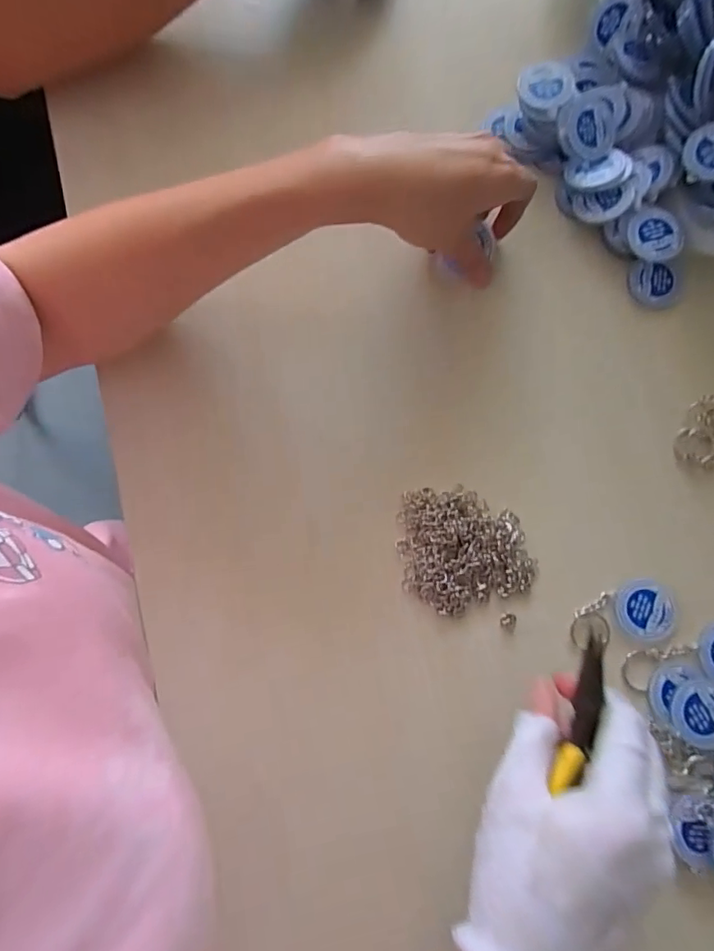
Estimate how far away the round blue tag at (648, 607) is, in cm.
30.7
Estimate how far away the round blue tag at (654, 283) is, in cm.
34.7
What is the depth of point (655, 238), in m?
0.34
